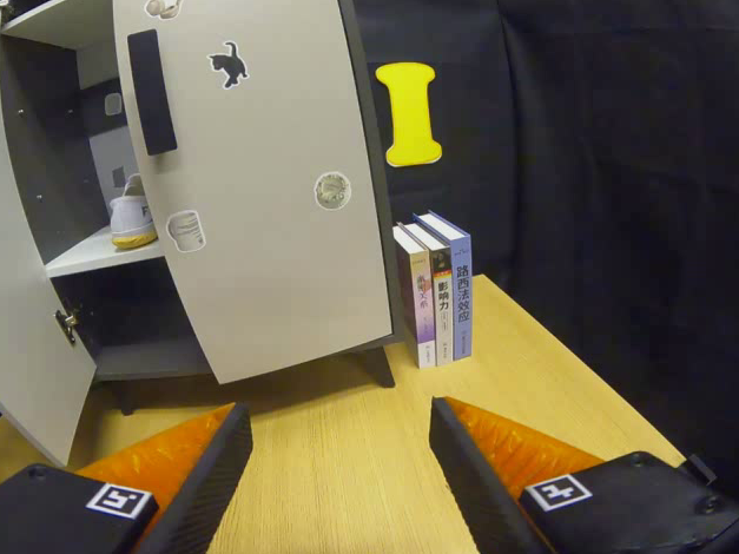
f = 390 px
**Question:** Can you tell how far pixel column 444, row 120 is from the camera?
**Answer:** About 863 mm from the camera.

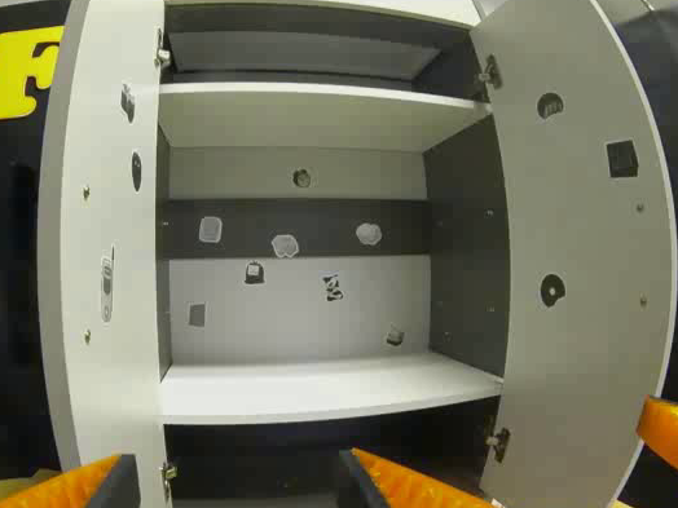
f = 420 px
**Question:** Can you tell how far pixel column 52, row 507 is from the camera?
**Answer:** About 80 mm from the camera.

